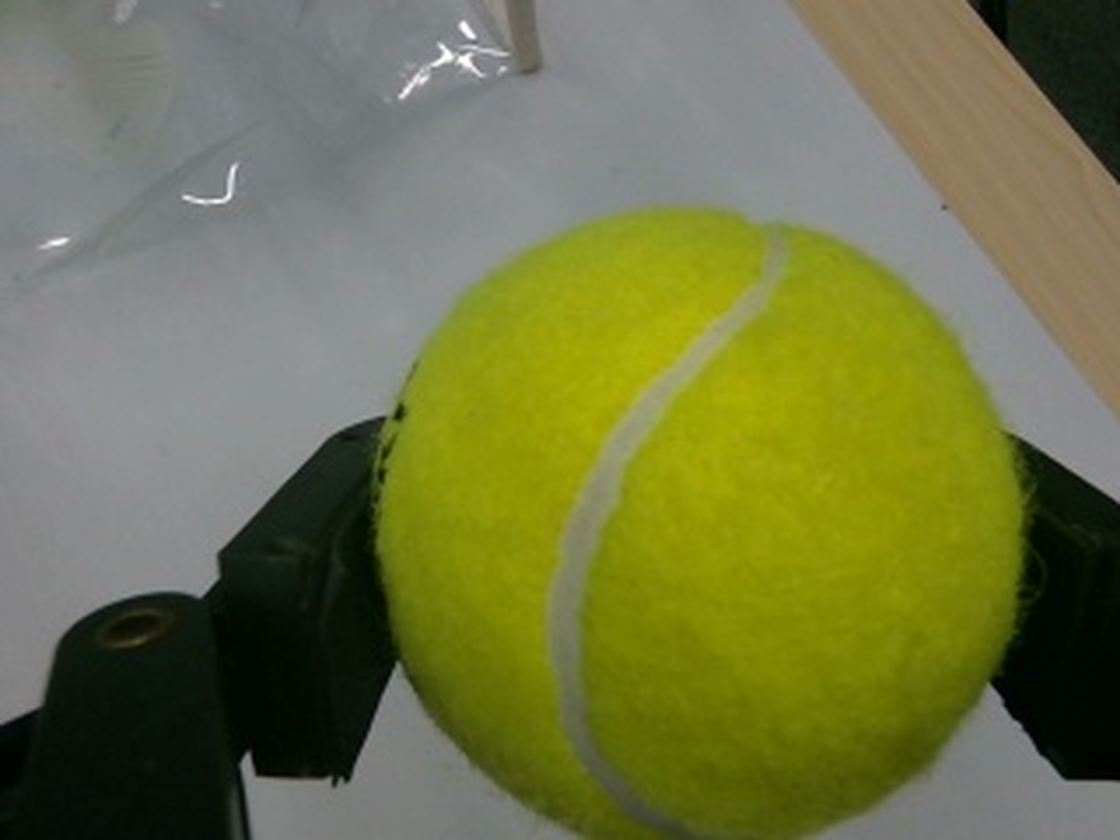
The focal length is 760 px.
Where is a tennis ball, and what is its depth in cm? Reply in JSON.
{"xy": [701, 502], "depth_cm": 5.7}
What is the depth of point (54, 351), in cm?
25.4
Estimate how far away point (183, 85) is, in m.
0.284
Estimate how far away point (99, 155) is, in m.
0.273
